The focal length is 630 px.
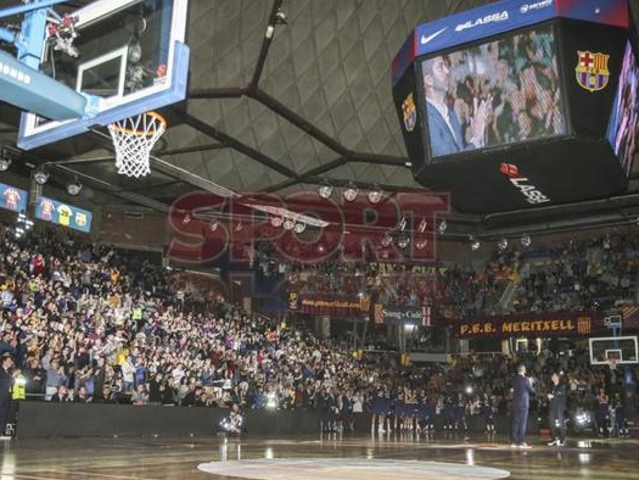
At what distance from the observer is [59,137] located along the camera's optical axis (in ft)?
30.3

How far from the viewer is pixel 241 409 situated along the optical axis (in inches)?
833

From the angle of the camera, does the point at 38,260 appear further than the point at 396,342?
No

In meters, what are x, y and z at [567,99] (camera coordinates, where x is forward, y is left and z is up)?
(10.97, -4.28, 2.42)

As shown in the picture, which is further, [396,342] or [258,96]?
[396,342]

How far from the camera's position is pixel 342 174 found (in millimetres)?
28080

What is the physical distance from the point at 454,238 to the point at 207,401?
2125 centimetres

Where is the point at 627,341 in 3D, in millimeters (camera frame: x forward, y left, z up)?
(25542, -12335, -4073)

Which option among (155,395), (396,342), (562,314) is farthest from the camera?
(396,342)

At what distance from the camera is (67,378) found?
1661 centimetres

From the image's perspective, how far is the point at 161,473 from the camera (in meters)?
7.51

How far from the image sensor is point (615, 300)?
30538 mm

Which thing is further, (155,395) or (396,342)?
(396,342)

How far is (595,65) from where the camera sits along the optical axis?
11008 millimetres

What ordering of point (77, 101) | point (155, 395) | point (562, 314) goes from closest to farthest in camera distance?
1. point (77, 101)
2. point (155, 395)
3. point (562, 314)

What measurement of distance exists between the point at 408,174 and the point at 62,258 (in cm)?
1484

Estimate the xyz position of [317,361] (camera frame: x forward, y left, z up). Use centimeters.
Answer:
(2847, 11, -545)

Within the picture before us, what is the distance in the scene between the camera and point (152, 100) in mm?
8616

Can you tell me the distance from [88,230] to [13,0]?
1447 centimetres

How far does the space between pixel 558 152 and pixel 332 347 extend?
973 inches

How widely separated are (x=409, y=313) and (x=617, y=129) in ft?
73.3

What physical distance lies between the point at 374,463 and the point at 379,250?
25.2m

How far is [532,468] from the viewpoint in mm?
9257
